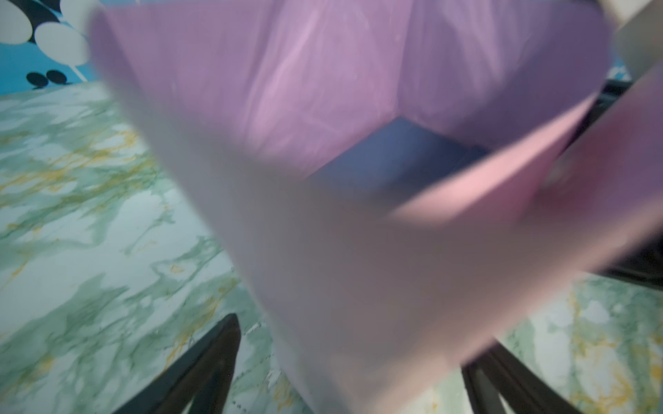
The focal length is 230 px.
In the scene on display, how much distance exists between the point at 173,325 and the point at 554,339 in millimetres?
312

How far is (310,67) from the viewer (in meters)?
0.206

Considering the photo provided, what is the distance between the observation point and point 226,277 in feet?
0.663

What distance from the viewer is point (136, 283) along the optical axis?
0.191 meters

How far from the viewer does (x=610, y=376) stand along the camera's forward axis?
0.187 meters

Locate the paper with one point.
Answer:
(358,269)

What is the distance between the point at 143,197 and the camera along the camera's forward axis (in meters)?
0.243

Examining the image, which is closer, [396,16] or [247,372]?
[247,372]

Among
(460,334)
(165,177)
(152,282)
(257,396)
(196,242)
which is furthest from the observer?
(165,177)

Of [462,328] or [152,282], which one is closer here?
[462,328]

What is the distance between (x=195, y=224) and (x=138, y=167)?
11.3cm

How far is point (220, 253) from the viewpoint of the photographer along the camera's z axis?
0.215 m

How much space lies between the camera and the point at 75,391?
148 mm

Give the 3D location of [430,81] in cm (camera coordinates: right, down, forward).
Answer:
(9.0, -11.0, 24.9)

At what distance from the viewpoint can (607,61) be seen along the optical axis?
124 millimetres

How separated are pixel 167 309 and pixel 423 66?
1.023ft

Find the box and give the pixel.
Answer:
[387,161]

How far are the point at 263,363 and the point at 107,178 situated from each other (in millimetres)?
253

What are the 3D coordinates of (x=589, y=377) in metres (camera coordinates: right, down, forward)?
(0.192, 0.139, 0.184)
